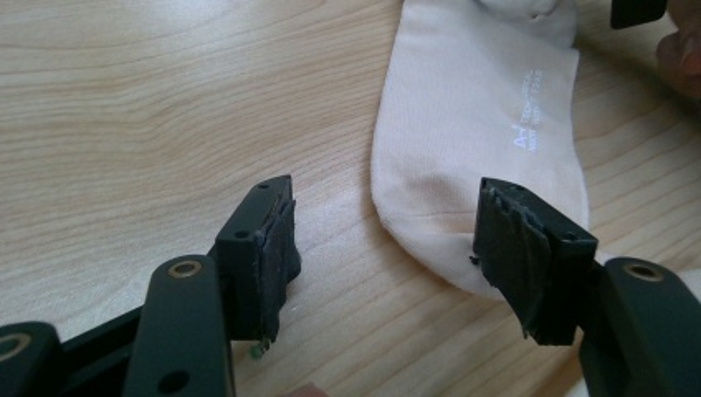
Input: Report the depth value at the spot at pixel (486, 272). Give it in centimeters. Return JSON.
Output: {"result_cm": 9.4}
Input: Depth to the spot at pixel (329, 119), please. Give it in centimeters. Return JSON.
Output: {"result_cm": 13.3}
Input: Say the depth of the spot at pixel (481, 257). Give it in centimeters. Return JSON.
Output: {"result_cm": 9.6}
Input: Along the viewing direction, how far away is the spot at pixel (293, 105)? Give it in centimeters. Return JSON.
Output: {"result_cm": 13.2}
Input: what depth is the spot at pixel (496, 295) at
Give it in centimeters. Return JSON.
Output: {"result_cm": 11.4}
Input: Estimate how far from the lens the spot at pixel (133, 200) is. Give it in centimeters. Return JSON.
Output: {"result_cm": 10.4}
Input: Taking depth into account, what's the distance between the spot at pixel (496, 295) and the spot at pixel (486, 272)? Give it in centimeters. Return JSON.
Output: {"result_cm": 2.6}
